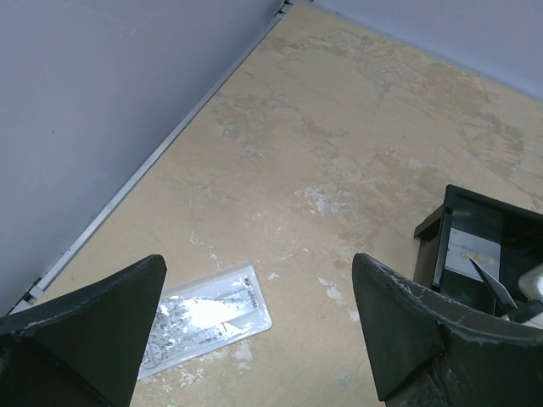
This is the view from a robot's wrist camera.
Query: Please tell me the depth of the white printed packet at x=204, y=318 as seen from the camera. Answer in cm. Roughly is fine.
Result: Approx. 37cm
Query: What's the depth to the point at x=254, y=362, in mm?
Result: Approx. 353mm
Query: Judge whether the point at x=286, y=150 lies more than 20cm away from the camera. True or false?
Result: True
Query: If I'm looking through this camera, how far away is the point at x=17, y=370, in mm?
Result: Approx. 61mm
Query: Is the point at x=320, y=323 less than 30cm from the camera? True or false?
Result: False
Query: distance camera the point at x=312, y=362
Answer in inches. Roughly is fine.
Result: Approx. 14in
